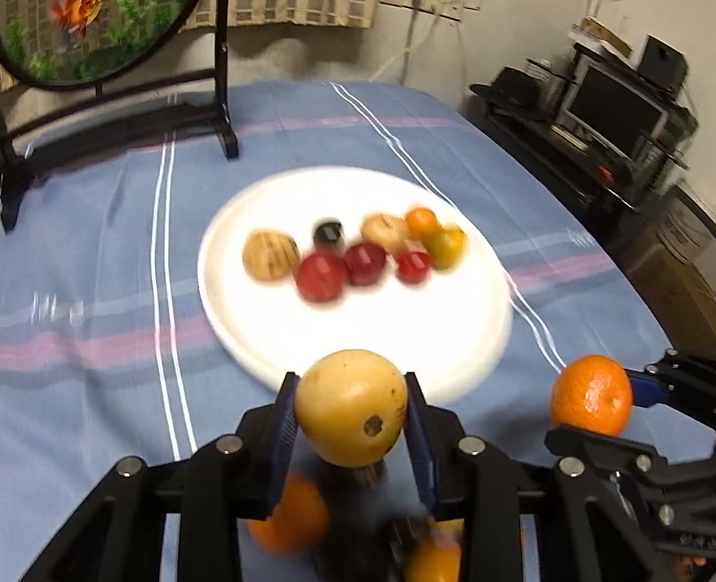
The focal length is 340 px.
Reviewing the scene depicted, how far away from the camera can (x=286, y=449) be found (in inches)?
3.49

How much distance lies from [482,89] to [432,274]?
1.14 meters

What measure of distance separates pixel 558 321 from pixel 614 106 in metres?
1.31

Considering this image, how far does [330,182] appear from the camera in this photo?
0.34 metres

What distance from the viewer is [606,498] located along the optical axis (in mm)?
50

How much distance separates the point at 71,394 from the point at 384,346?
0.787 ft

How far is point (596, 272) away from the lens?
1.176ft

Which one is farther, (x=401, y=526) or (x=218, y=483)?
(x=401, y=526)

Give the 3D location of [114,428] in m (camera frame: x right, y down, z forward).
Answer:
(-0.159, 0.090, 0.168)

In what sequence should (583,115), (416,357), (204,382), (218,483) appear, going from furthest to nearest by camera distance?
(583,115) > (416,357) > (204,382) > (218,483)

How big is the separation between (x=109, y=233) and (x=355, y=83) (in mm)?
535

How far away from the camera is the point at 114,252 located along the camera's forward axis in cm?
26.4

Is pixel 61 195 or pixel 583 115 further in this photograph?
pixel 583 115

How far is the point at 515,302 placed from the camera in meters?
0.30

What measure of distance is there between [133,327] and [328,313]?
159mm

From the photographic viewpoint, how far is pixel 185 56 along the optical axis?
748 mm

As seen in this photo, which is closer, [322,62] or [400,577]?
[400,577]

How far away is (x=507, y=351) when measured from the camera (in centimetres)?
26.9

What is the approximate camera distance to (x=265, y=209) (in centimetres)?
30.4

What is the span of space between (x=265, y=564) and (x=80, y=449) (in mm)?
141

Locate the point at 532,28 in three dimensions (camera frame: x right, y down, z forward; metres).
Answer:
(0.753, -1.117, 0.988)

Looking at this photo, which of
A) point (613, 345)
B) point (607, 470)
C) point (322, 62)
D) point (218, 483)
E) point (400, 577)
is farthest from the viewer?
point (322, 62)

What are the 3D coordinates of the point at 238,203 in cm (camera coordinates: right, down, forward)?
(-10.7, -7.8, 28.6)
